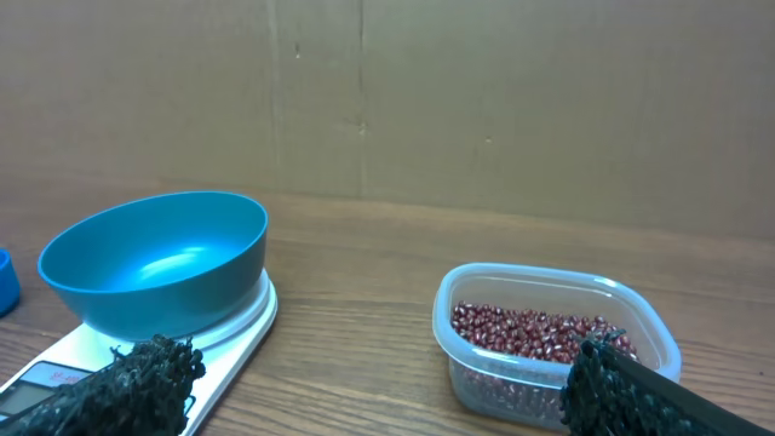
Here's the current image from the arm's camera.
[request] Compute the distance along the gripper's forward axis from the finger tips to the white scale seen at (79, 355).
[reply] 159 millimetres
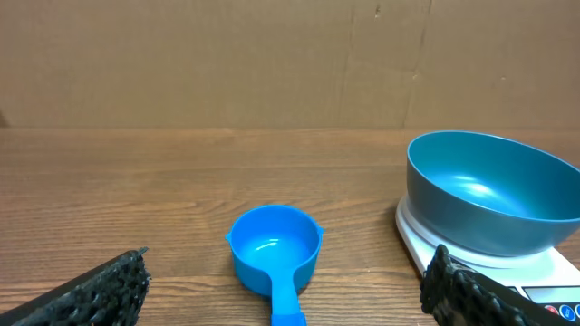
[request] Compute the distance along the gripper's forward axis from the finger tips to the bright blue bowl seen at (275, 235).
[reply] 183 millimetres
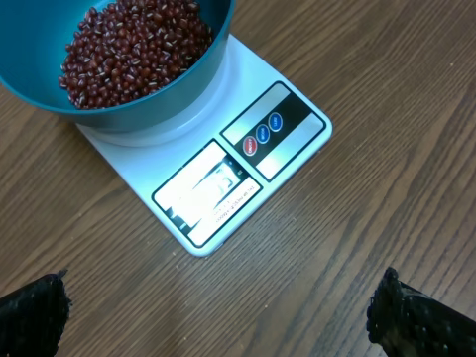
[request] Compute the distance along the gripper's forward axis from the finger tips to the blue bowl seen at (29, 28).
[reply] 189 millimetres
